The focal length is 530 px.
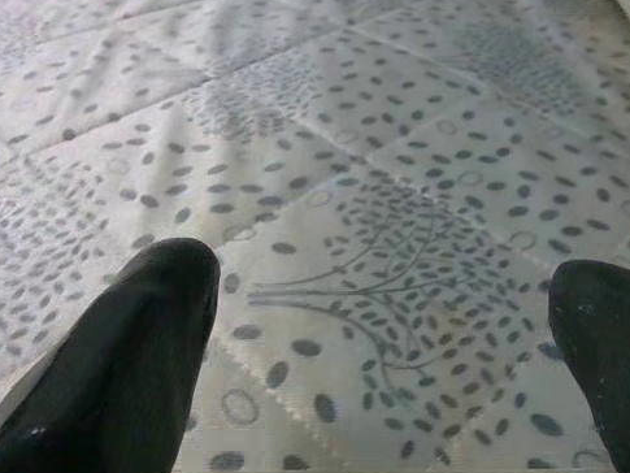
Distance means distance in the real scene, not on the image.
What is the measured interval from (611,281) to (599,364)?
14 millimetres

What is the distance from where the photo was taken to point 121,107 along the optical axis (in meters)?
0.26

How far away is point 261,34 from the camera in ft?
1.05

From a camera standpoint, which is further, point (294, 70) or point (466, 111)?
point (294, 70)

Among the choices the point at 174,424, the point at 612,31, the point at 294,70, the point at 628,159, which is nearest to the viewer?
the point at 174,424

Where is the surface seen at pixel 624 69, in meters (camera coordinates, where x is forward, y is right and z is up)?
(0.300, 0.184, 0.100)

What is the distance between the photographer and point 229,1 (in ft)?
1.18

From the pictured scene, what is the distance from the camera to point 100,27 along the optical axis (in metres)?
0.33

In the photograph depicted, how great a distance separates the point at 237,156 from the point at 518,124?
5.41 inches

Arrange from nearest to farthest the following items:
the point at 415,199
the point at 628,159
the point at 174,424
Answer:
the point at 174,424 < the point at 415,199 < the point at 628,159

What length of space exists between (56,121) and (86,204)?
0.221 feet

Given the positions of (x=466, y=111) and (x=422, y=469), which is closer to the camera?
(x=422, y=469)

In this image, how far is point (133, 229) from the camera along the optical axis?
0.20 metres

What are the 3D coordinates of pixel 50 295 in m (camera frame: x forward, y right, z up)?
(0.180, -0.088, -0.020)

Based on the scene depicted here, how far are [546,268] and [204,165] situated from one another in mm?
144

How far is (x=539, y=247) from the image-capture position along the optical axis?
19.2 cm

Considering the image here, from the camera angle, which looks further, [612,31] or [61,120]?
[612,31]

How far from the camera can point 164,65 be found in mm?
294

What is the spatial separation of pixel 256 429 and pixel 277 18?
0.27 meters

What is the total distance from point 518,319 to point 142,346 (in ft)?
0.44

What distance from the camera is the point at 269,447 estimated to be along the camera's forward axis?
0.14 m

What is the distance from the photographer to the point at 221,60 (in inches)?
11.72

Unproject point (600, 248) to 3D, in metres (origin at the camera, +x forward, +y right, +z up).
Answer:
(0.192, 0.108, -0.005)
